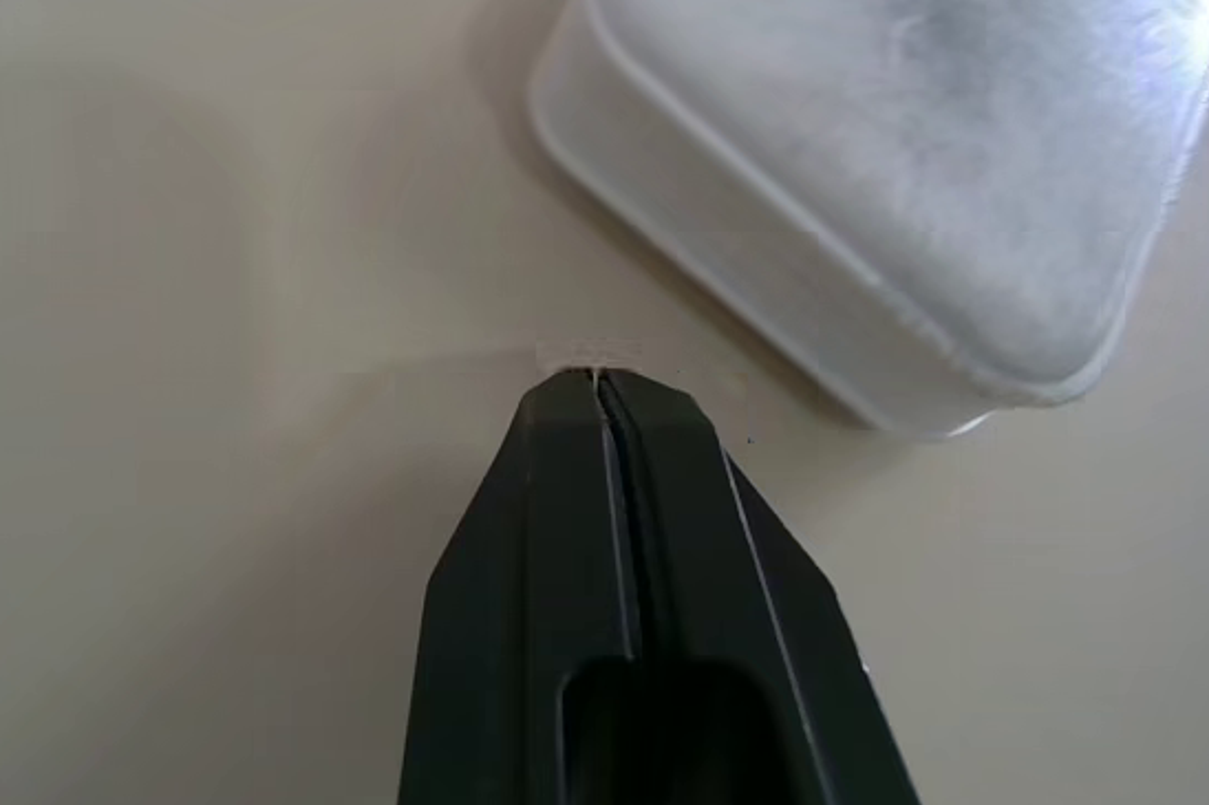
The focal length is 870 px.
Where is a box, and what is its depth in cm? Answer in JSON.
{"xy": [890, 93], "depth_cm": 9.7}
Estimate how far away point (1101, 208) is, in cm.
10.0
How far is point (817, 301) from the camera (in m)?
0.104
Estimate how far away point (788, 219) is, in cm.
9.6
